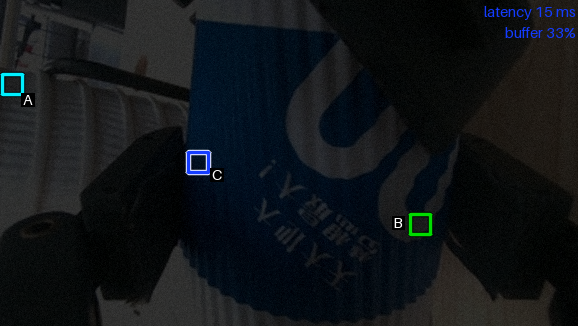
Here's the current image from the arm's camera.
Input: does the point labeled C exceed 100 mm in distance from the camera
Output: No.
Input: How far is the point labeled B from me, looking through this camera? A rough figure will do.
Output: The estimated depth of the point labeled B from the camera is 67 mm.
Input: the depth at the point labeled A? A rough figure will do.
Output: The camera is separated from the point labeled A by 127 mm.
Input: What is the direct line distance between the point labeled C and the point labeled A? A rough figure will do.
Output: The segment joining the point labeled C and the point labeled A has a length of 105 mm.
